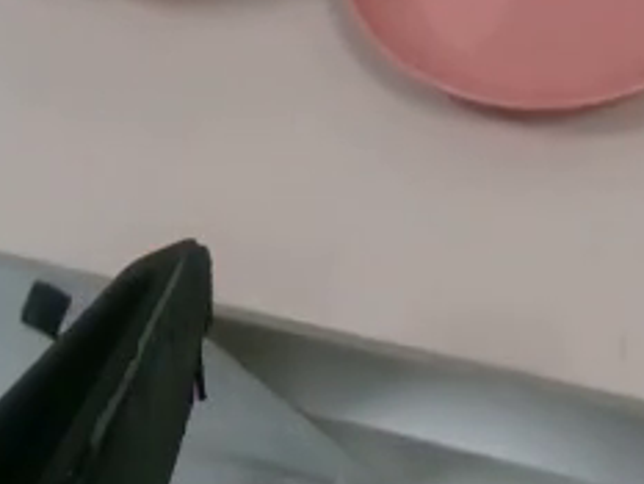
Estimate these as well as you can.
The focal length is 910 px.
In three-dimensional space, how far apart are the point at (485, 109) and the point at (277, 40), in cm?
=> approximately 9.5 centimeters
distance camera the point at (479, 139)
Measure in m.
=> approximately 0.346 meters
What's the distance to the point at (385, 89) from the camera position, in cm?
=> approximately 36.8 centimeters
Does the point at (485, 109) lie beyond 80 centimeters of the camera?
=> no
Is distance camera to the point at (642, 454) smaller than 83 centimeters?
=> yes
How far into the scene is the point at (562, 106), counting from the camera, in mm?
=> approximately 331 millimeters
